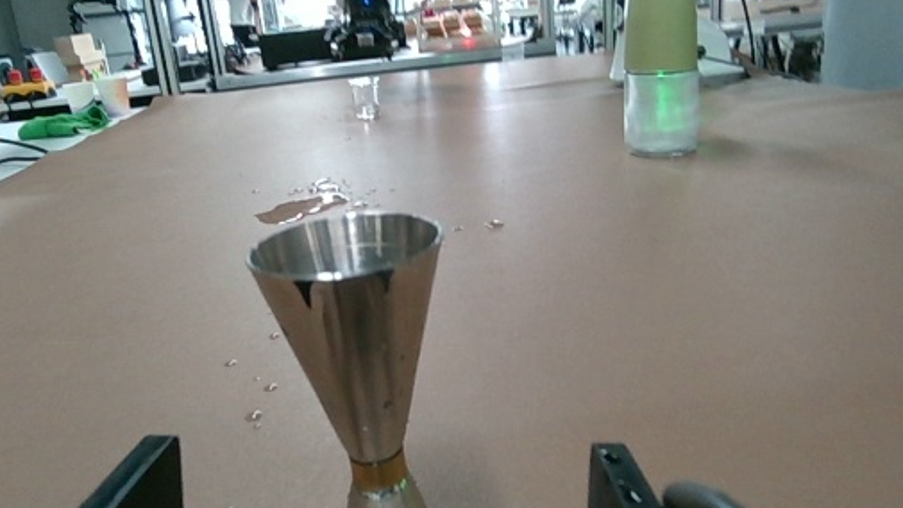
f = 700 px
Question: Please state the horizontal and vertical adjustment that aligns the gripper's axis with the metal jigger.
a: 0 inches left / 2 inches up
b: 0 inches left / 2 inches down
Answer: a: 0 inches left / 2 inches up

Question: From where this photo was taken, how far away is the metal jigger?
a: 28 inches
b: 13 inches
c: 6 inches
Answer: c: 6 inches

